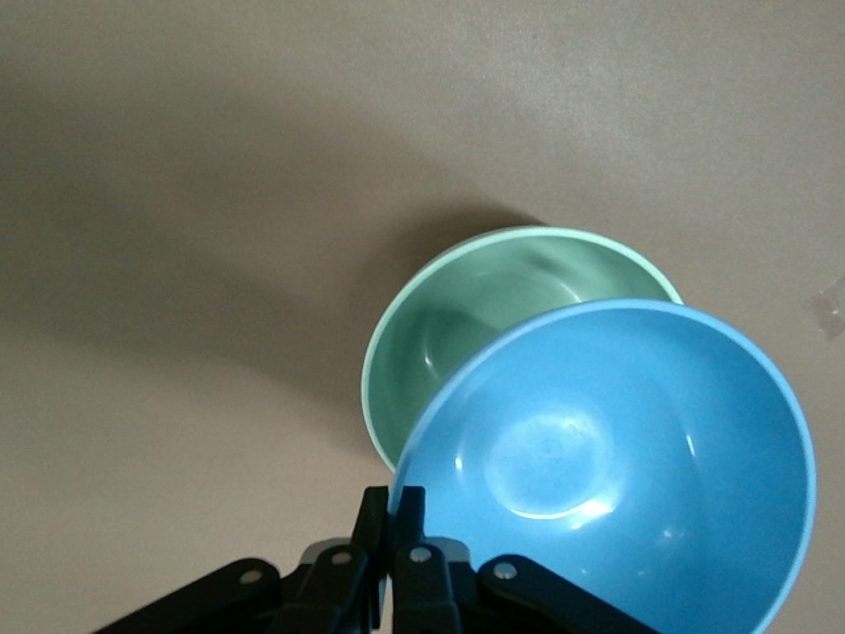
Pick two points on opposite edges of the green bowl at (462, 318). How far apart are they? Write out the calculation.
True size: about 11.7 cm
Edges: (361, 394), (620, 243)
Size in the image = sqrt((620 - 361)^2 + (394 - 243)^2) = 300 px
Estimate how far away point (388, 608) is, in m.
0.221
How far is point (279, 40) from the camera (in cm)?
20.2
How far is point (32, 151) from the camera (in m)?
0.214
